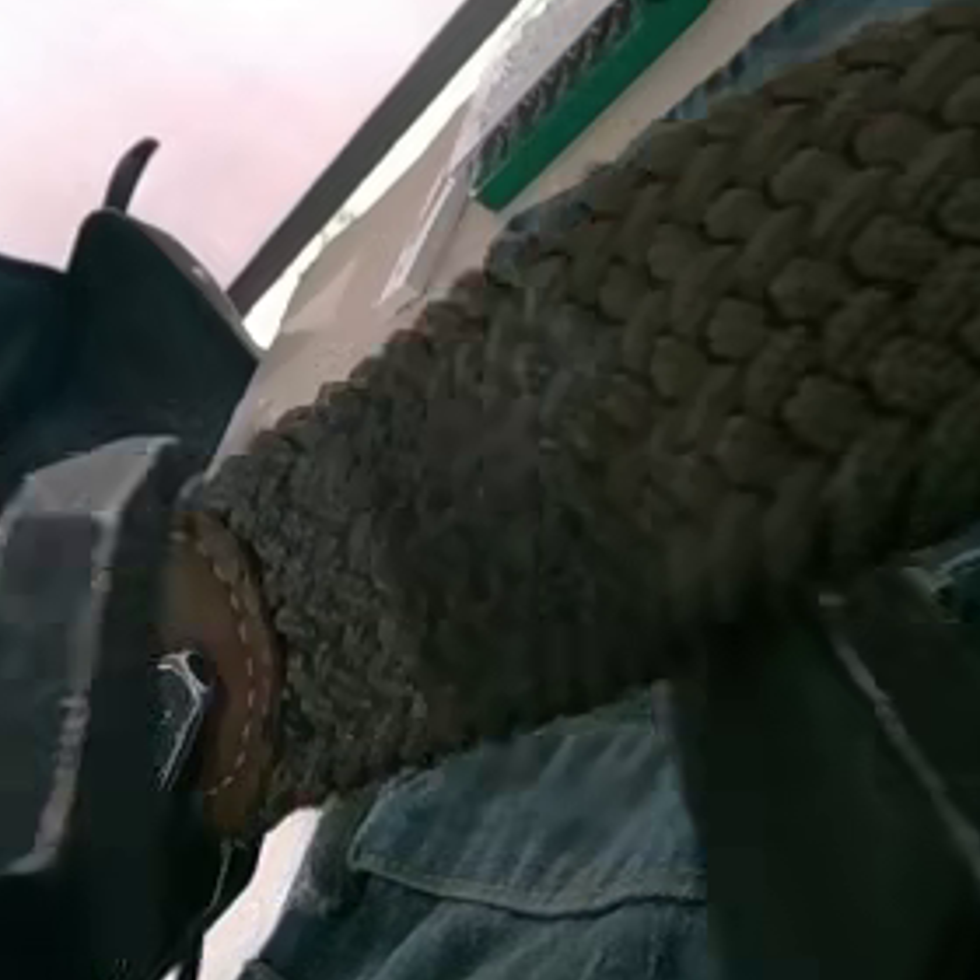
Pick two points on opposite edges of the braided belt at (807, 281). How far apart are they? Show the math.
Actual size ≈ 2.9 cm
Edges: (740, 93), (904, 551)
Apparent size = √((904 − 740)² + (551 − 93)²) = 486 px
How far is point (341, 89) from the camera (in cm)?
104.3
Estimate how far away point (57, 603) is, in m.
0.075
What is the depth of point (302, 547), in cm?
10.3
